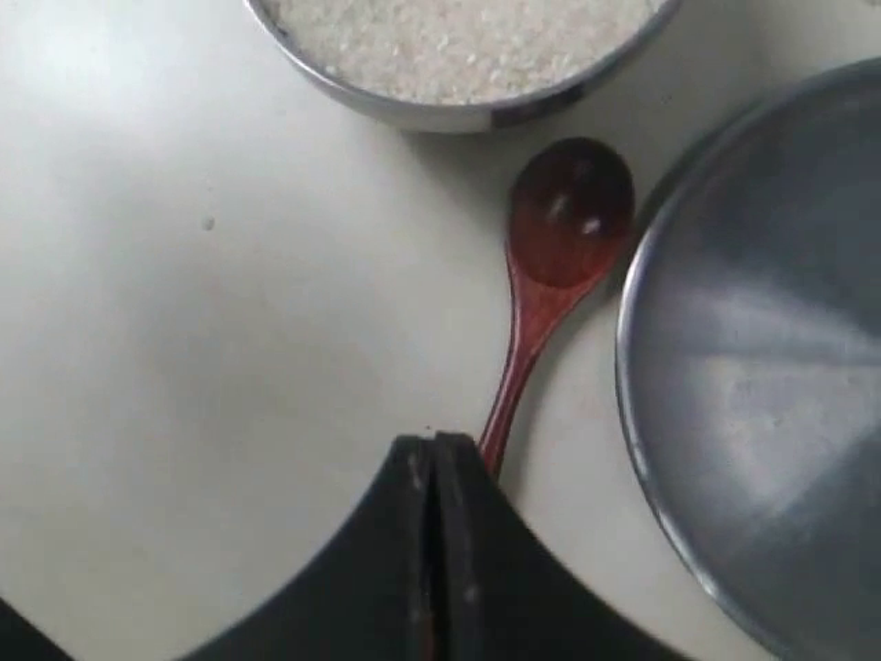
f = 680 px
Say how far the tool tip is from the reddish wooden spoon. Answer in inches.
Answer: 5.2 inches
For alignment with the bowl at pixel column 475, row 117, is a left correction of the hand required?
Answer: No
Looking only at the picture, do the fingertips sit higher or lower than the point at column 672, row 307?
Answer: Lower
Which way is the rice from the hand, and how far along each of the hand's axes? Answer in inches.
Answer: Left: 0.1 inches; up: 2.8 inches; forward: 4.0 inches
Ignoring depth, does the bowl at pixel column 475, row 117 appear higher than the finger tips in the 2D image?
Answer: Yes
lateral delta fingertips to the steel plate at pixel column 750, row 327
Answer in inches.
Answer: Right: 4.1 inches
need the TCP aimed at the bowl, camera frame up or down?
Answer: Up
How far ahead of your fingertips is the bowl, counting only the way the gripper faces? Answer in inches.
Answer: 3.4 inches
